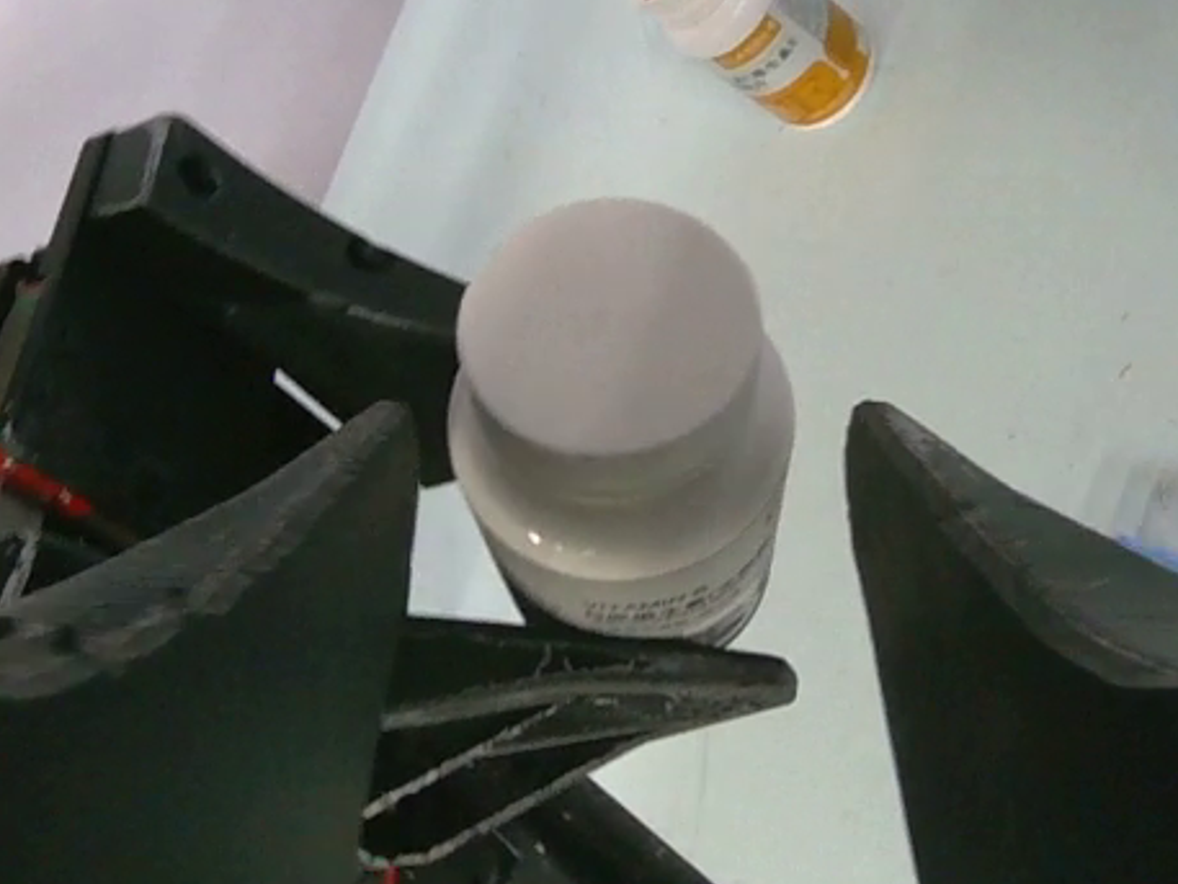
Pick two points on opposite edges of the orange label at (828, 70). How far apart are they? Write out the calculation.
Real size ~ 4.5 cm
Edges: (787, 123), (859, 32)
Size in pixels = sqrt((859 - 787)**2 + (123 - 32)**2) = 116 px
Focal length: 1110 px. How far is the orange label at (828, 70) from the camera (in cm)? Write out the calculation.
Distance = focal length * real size / size in pixels = 1110 * 4.5 / 116 = 43.1 cm
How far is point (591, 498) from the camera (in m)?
0.14
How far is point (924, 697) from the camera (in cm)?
11.8
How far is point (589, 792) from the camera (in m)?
0.44
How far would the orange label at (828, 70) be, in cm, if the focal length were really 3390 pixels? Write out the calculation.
Distance = focal length * real size / size in pixels = 3390 * 4.5 / 116 = 131.5 cm
